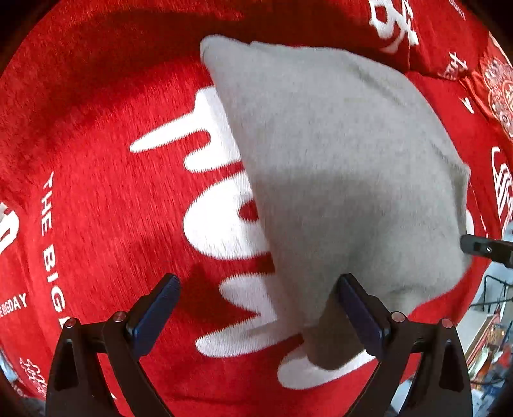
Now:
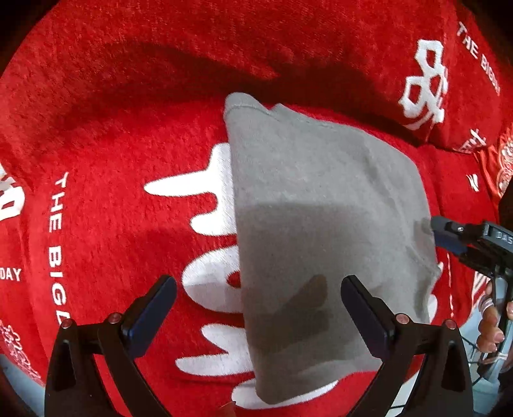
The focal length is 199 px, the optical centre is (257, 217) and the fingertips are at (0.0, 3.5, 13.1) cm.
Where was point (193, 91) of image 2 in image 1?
[167, 49]
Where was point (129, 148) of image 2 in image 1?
[110, 123]
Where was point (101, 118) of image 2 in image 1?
[79, 103]
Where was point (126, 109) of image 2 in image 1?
[102, 86]
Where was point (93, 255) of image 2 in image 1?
[84, 239]
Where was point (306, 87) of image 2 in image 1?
[275, 22]
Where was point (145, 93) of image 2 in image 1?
[119, 63]
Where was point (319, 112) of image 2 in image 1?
[295, 42]
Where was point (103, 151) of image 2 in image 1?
[85, 136]
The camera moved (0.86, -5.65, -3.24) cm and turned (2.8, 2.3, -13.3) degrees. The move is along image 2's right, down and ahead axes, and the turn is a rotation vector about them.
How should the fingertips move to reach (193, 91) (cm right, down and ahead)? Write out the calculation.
Match in image 1: (167, 49)
Lens distortion: too large to triangulate
Estimated depth ≈ 17.4 cm
Right of the camera ≈ -6.8 cm
Down from the camera ≈ -13.6 cm
Offset = (right, down, depth) - fingertips = (-6.8, -13.6, 17.4) - (0.0, 3.5, 13.1) = (-6.8, -17.1, 4.3) cm
Would the fingertips close on that exact spot? no
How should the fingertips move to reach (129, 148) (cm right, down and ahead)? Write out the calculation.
Match in image 1: (110, 123)
Lens distortion: too large to triangulate
Estimated depth ≈ 20.2 cm
Right of the camera ≈ -16.2 cm
Down from the camera ≈ -8.7 cm
Offset = (right, down, depth) - fingertips = (-16.2, -8.7, 20.2) - (0.0, 3.5, 13.1) = (-16.2, -12.2, 7.1) cm
Would the fingertips close on that exact spot? no
